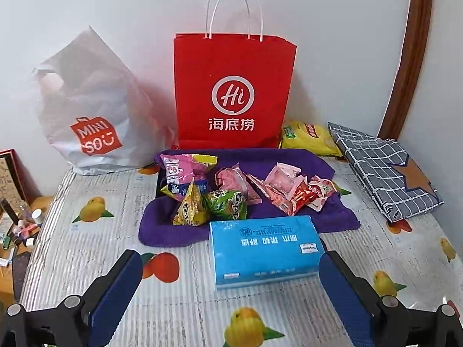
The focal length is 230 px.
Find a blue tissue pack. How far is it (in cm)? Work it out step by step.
Position in the image: (268, 249)
Edge pixels: (264, 218), (270, 281)
Span in pixels = √((270 - 264)² + (281 - 218)²) = 63 px
Actual span ≈ 8.8 cm
Depth = focal length · actual span / span in pixels = 230 · 8.8 / 63 = 32.1 cm
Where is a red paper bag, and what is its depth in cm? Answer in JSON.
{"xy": [231, 81], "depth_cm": 41.3}
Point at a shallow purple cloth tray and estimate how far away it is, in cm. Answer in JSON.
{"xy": [158, 232], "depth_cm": 33.7}
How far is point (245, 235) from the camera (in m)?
0.309
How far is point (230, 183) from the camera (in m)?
0.400
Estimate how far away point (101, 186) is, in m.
0.441
